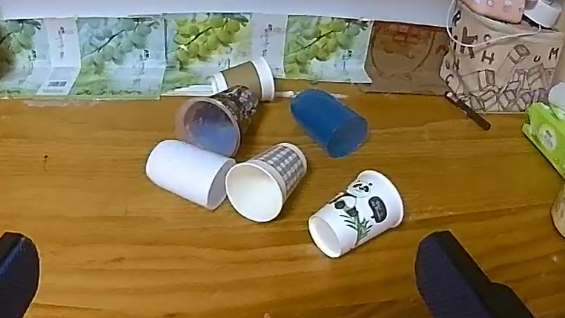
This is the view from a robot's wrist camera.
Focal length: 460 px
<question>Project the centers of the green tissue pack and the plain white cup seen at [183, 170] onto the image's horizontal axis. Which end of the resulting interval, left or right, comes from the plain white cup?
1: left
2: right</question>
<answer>1</answer>
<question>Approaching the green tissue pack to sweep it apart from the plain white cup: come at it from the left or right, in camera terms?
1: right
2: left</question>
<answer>2</answer>
